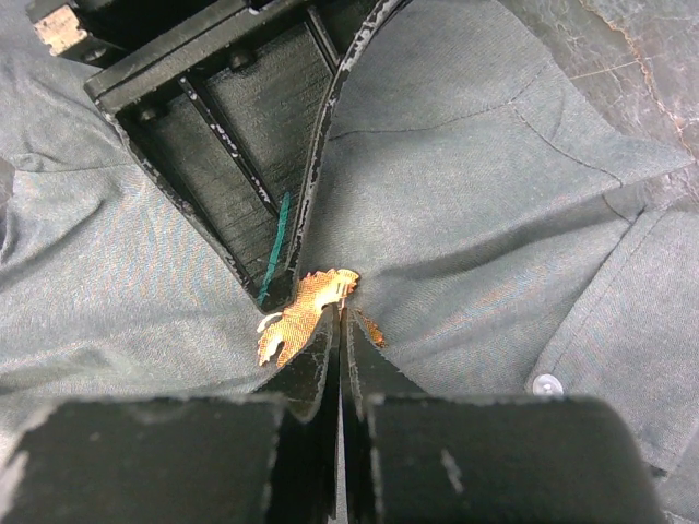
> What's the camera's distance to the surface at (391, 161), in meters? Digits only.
0.165
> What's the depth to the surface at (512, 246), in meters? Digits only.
0.164
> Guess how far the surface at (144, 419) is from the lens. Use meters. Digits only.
0.033
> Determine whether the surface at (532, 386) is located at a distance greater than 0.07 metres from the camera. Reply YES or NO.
YES.
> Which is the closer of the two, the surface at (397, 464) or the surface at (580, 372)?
surface at (397, 464)
